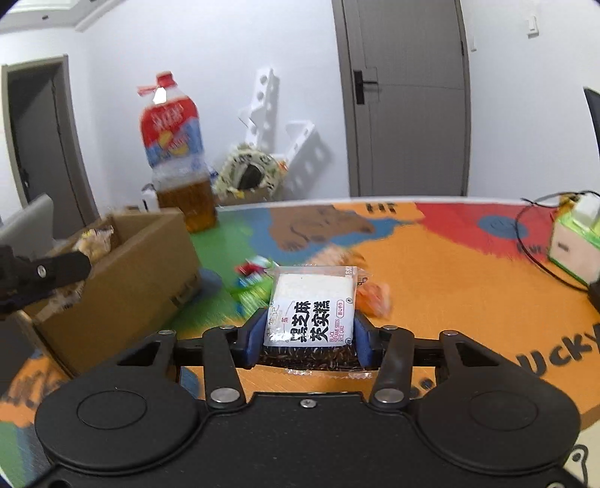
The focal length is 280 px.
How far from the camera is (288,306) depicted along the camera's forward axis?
0.132 meters

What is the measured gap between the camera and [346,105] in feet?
5.360

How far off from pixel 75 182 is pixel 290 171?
2121 mm

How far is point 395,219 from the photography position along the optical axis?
43.4 centimetres

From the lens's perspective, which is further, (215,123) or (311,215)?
(215,123)

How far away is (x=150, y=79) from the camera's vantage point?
1.652 meters

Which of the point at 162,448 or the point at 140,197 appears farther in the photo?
the point at 140,197

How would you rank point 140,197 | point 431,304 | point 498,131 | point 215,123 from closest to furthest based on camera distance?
point 431,304 → point 498,131 → point 215,123 → point 140,197

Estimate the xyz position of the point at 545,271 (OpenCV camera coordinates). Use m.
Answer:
(0.304, 0.031, 0.262)

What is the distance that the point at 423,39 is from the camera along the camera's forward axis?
4.306 feet

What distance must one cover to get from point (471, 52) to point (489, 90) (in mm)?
359

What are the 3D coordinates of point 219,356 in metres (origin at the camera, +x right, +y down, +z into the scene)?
(-0.027, 0.032, 0.076)

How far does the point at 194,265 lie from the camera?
0.299 m

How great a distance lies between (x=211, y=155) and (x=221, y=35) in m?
0.920

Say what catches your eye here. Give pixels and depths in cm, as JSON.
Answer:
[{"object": "big drink bottle", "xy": [176, 158], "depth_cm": 41.1}, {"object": "colourful table mat", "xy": [450, 278], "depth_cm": 28.7}]

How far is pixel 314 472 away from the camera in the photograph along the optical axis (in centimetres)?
3.6

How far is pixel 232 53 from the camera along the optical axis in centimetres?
153.0

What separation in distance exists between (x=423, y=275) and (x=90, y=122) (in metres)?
2.981
